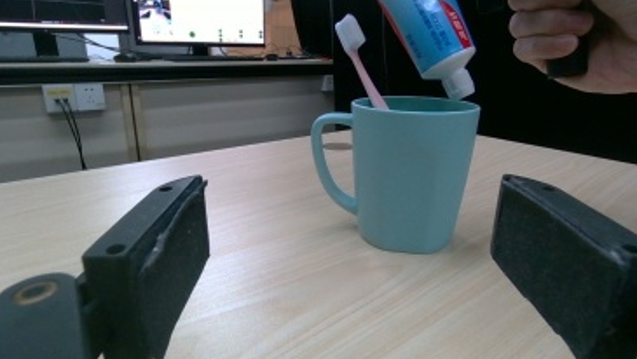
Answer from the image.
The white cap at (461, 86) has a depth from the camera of 0.247 m.
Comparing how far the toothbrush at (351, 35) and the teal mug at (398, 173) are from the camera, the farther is the toothbrush.
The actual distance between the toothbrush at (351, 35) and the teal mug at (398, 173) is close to 0.120 m.
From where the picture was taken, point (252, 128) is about 1.691 m away.
